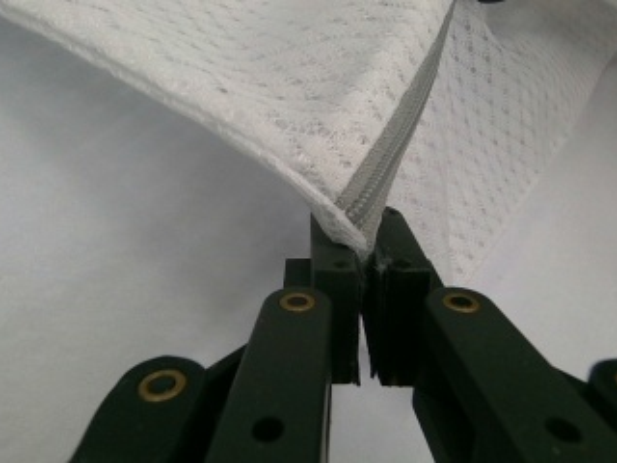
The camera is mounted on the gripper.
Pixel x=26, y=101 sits 0.107 m from the camera.
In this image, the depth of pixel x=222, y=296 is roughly 0.113 m.
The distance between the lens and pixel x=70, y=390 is 0.095 m.
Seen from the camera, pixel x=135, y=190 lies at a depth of 0.112 m.
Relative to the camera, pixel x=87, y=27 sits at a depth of 0.100 m.
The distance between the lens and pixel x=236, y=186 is 0.122 m.
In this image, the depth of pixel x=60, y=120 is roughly 0.109 m.
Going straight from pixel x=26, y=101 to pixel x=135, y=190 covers 0.035 m.
